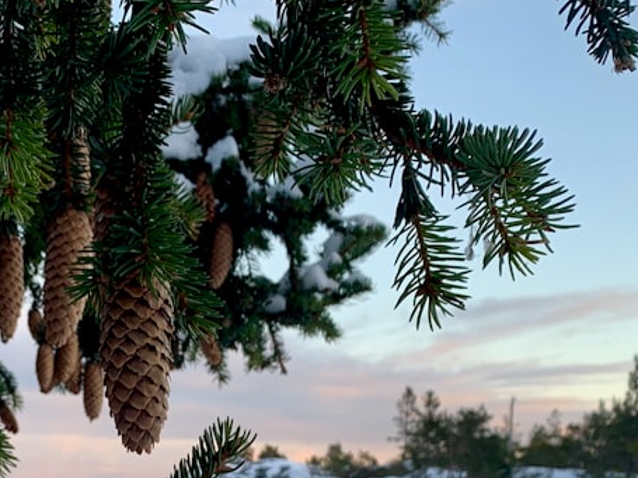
is the surface at (522, 213) closer than 100 centimetres to the camera
(yes/no)
Answer: yes
Checking: how far is the pine cone at pixel (138, 362) from my camera right now?
Answer: ~57.0 centimetres
Measure the straight-line distance from the pine cone at pixel (138, 362) to the surface at (128, 342).
Answer: ~1.4 centimetres
Tell me how far into the scene the surface at (128, 342) sits, measured from the camera.
Answer: ~57.5 centimetres
Can you tell how far the surface at (351, 25) is from the camera?
Answer: ~58.8 centimetres
The surface at (147, 251) — depth?
Answer: ~57.1 centimetres
